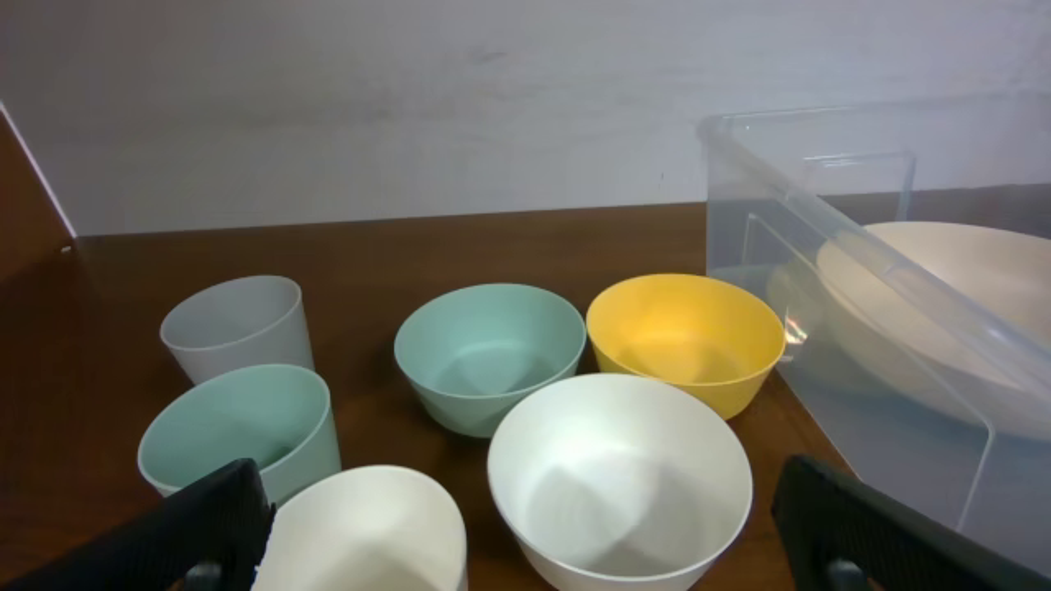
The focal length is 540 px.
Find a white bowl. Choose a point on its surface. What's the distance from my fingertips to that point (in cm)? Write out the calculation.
Where the fingertips would meet: at (522, 485), depth ≈ 9.5 cm
White bowl: at (621, 475), depth ≈ 28.3 cm
Forward = object depth − fingertip depth = 28.3 − 9.5 = 18.8 cm
Right of the fingertips ≈ 5.1 cm
Down from the fingertips ≈ 6.1 cm
Straight-line distance = √(forward² + right² + down²) = √(18.8² + 5.1² + 6.1²) = 20.4 cm
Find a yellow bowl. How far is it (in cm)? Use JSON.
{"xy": [683, 330], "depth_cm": 39.0}
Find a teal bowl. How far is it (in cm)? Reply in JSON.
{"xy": [490, 342], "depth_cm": 39.3}
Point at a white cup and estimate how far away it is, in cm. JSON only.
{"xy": [250, 304], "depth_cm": 34.0}
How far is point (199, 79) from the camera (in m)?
0.55
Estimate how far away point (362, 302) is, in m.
0.47
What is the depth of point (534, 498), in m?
0.27
